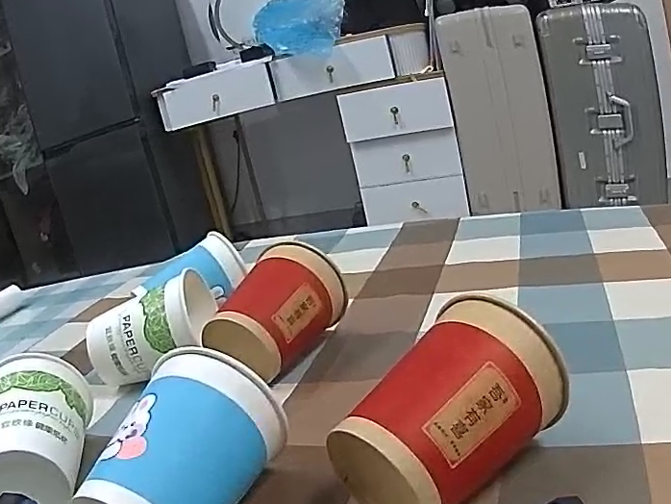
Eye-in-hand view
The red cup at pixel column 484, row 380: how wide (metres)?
Around 0.061 metres.
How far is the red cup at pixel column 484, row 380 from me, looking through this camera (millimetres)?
Around 219 millimetres.
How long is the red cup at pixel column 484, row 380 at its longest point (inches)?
Around 4.2 inches.
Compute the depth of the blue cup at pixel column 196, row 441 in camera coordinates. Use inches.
Around 9.5 inches.
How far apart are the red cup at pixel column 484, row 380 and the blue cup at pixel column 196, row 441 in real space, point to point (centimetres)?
Around 11.9 centimetres.
